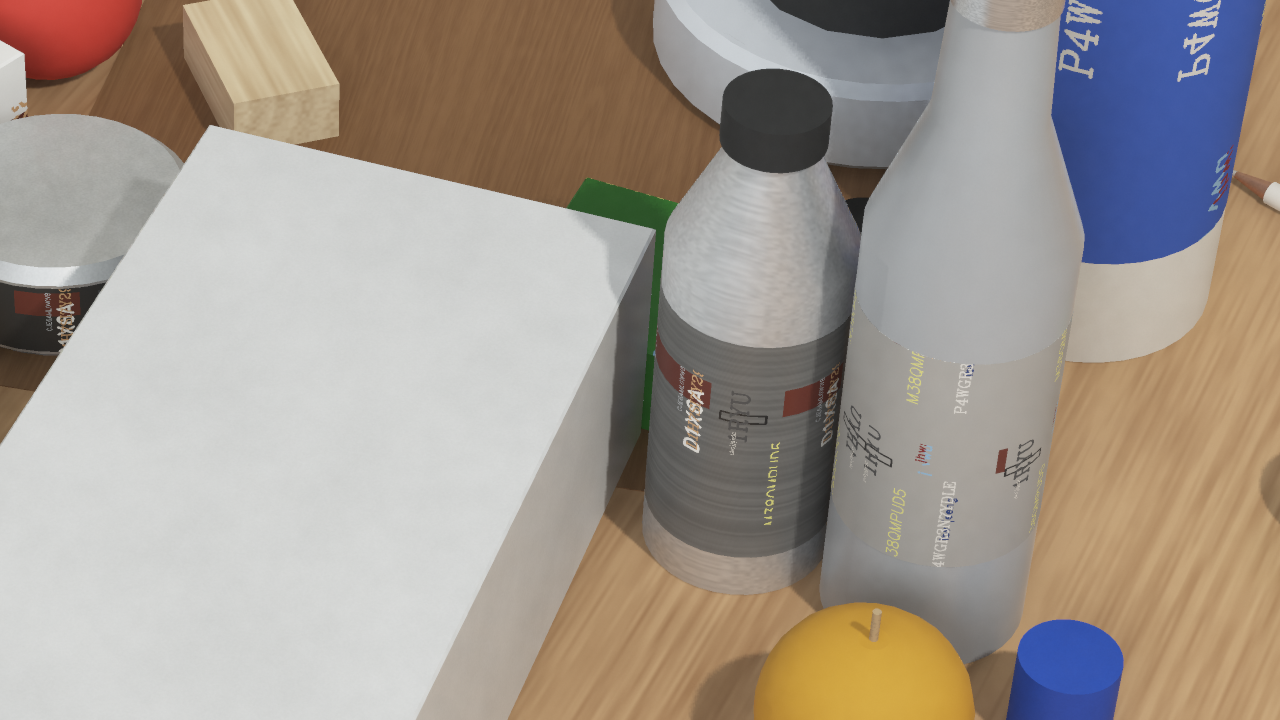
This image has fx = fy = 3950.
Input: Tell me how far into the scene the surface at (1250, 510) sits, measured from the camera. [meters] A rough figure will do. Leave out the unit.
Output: 1.19
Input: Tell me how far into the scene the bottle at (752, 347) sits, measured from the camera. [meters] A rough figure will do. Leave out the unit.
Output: 1.09
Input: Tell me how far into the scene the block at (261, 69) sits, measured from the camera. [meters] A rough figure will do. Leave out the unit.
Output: 1.30
